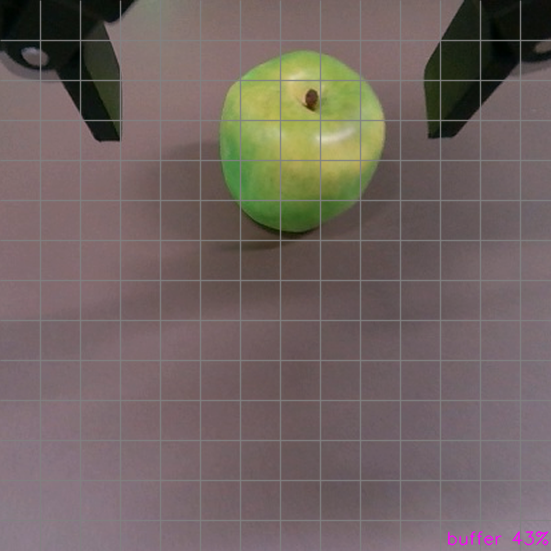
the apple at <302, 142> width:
8.2 cm
